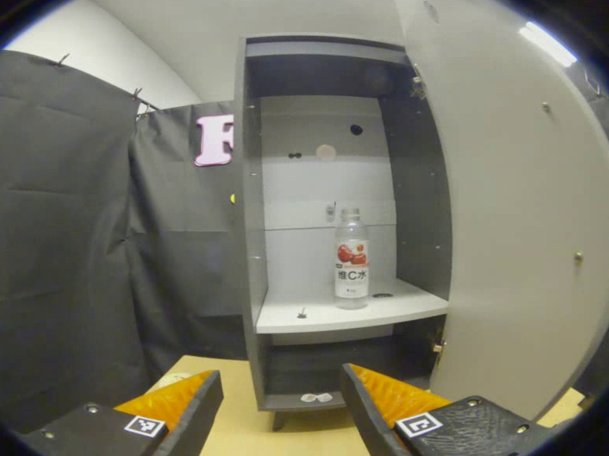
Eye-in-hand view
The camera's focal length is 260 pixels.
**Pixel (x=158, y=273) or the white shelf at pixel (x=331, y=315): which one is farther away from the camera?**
Pixel (x=158, y=273) is further away.

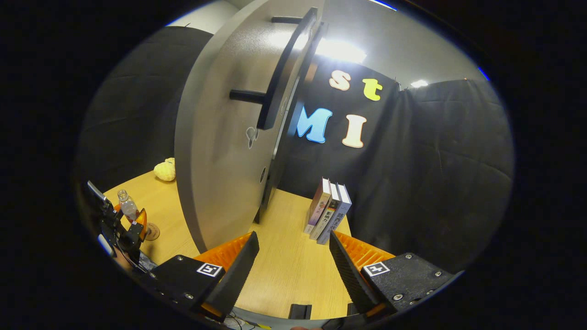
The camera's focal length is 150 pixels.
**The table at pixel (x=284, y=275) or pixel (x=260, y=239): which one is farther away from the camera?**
Pixel (x=260, y=239) is further away.

